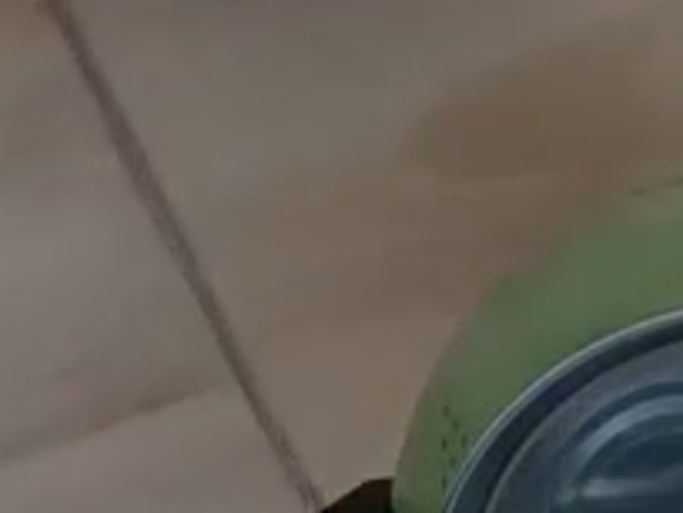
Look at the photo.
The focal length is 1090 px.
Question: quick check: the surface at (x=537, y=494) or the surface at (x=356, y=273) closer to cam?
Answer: Going with the surface at (x=537, y=494).

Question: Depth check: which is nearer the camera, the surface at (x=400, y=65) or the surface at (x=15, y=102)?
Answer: The surface at (x=400, y=65) sits closer.

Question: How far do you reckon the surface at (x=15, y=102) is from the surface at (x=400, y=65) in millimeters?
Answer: 107 millimetres

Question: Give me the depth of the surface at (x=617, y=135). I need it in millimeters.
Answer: Somewhere near 228 millimetres.

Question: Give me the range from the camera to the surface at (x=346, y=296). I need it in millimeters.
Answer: 244 millimetres.

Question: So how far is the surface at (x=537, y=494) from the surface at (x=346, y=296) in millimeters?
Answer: I'd say 160 millimetres.

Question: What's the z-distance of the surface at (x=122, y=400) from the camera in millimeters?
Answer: It's roughly 304 millimetres from the lens.

